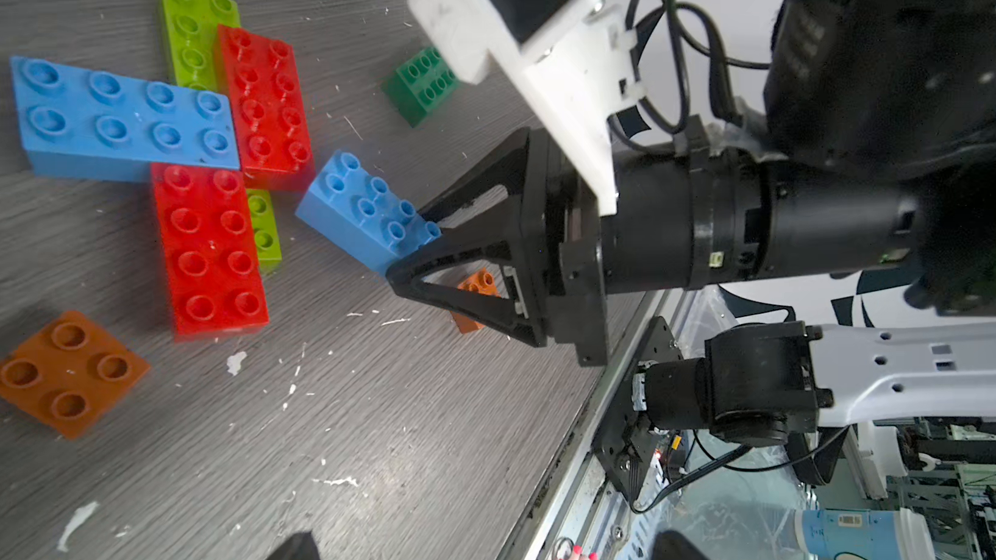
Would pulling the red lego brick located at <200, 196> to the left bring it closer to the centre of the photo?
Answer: No
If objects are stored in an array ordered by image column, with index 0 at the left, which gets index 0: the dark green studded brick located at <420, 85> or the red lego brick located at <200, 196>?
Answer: The red lego brick
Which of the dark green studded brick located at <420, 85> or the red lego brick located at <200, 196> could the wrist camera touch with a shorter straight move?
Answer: The red lego brick
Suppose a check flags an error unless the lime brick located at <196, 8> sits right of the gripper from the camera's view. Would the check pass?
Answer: No
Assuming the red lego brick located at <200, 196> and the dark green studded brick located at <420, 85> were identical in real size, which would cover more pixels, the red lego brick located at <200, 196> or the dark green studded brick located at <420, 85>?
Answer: The red lego brick
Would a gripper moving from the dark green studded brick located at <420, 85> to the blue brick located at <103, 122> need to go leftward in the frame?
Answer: Yes
